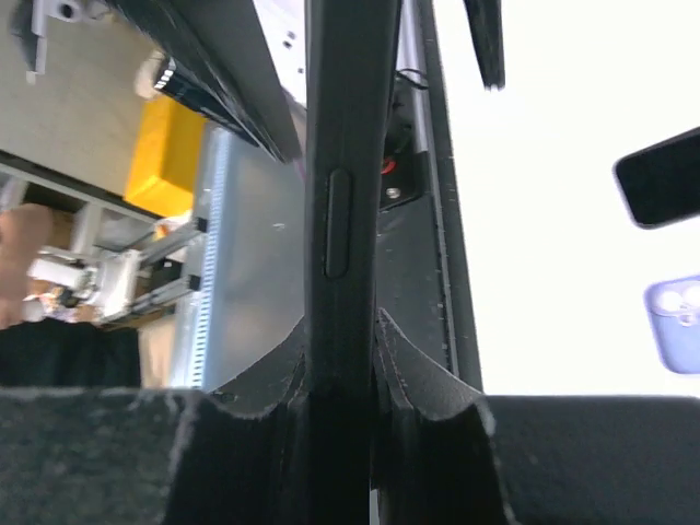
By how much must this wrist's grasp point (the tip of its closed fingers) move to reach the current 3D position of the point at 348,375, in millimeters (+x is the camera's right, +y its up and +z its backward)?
(1, -2, 74)

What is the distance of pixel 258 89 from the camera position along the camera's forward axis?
16.4 centimetres

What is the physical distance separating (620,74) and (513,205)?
0.499 ft

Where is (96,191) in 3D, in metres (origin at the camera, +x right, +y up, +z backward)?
(-1.355, 0.392, -2.243)

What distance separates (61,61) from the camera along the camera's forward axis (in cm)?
210.3

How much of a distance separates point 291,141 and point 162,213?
244.4cm

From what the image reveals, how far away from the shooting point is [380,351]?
3.92 inches

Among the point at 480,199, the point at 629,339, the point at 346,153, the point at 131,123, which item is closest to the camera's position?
the point at 346,153

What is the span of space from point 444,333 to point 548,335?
105 mm

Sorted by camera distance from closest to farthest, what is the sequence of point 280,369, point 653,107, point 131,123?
point 280,369 < point 653,107 < point 131,123

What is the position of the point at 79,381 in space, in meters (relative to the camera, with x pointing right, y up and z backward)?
(-0.585, -0.248, -0.904)

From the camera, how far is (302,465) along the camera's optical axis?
64 millimetres

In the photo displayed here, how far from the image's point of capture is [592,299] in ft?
1.181

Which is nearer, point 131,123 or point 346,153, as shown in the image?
point 346,153

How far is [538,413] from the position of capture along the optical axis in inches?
1.29

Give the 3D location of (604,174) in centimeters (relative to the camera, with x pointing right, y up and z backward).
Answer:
(22.9, 8.3, -38.2)

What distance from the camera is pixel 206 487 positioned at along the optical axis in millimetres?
33

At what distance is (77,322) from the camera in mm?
976

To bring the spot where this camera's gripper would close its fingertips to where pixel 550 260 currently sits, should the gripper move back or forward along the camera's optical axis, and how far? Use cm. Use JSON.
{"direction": "forward", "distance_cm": 24.3}

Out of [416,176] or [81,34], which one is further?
[81,34]

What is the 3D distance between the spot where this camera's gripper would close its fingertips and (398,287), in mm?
353

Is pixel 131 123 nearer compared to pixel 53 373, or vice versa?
pixel 53 373

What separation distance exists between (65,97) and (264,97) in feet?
8.268

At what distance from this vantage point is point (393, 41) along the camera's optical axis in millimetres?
63

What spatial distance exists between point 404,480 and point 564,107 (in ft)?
1.506

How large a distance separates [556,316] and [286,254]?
402mm

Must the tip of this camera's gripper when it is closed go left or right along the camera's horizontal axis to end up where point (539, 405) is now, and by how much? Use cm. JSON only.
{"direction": "right", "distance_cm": 1.6}
